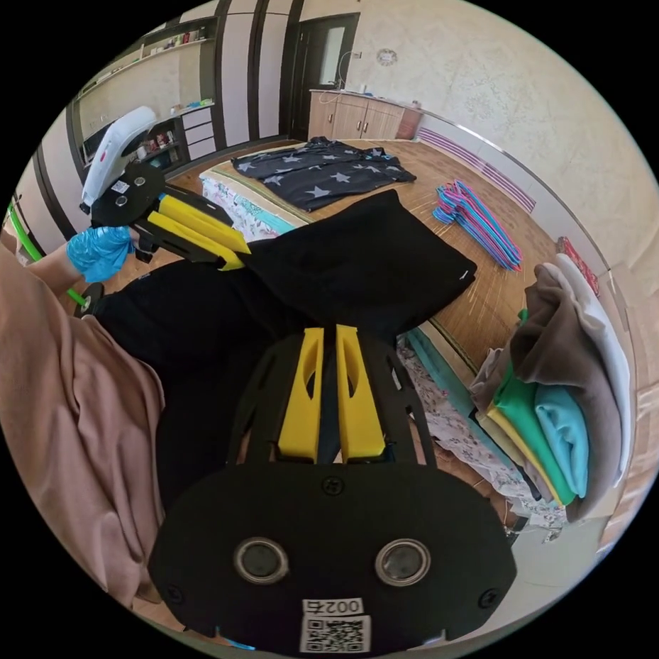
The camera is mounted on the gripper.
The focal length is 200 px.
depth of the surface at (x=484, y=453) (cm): 30.3
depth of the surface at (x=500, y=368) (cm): 20.6
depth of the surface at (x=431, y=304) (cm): 28.8
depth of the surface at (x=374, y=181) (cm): 49.3
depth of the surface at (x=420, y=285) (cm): 29.8
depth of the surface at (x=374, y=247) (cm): 31.9
